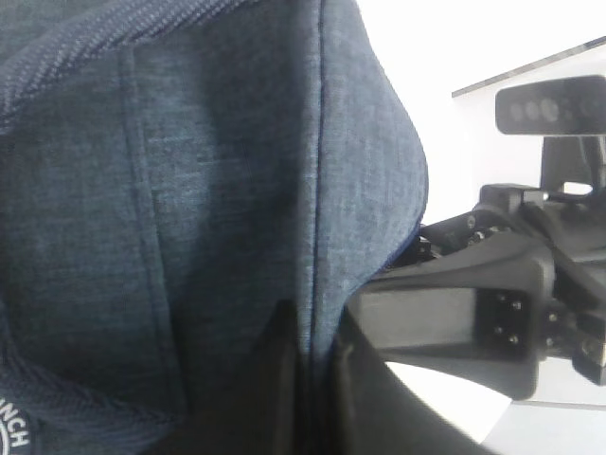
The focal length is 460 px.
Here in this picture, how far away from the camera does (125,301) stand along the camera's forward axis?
0.13 metres

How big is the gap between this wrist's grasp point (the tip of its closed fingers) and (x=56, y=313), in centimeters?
6.7

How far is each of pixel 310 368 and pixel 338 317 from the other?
0.040 ft

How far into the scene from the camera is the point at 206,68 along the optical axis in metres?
0.14

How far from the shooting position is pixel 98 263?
4.94 inches

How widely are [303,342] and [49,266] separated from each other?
72mm

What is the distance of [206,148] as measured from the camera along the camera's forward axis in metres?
0.14

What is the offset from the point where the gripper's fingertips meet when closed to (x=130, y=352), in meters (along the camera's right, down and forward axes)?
(-0.049, 0.007, 0.008)

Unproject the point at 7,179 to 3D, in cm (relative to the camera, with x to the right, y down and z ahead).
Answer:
(-7.5, -0.8, 11.9)

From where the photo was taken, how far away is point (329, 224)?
10.2 centimetres

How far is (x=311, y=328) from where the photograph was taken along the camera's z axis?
0.321ft

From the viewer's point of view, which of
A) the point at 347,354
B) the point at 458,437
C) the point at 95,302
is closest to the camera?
the point at 458,437

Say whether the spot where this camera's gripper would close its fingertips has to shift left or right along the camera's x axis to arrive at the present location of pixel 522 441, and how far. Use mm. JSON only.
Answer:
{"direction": "right", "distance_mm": 393}

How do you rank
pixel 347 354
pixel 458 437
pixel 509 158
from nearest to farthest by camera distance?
pixel 458 437 → pixel 347 354 → pixel 509 158

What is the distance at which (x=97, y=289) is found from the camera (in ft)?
0.41

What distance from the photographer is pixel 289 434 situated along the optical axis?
0.07 m

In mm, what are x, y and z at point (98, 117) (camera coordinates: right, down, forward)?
(-55, -26, 127)

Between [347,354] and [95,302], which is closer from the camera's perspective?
[347,354]

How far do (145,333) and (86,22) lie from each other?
82mm

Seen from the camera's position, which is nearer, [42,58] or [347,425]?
[347,425]

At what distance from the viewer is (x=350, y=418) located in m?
0.07

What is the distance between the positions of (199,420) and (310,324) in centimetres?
3.4

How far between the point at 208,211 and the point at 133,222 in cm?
2.1

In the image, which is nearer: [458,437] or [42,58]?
[458,437]

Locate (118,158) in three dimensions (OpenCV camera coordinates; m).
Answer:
(-0.050, -0.015, 0.128)

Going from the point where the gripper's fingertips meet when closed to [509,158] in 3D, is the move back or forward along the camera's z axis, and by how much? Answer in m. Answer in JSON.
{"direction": "forward", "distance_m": 0.711}
